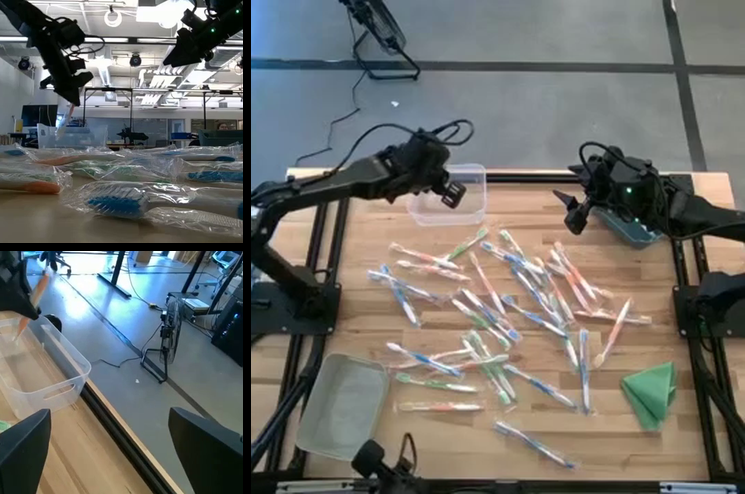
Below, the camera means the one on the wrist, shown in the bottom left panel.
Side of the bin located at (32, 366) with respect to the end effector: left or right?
left

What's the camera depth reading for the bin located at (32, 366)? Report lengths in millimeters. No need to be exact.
481mm

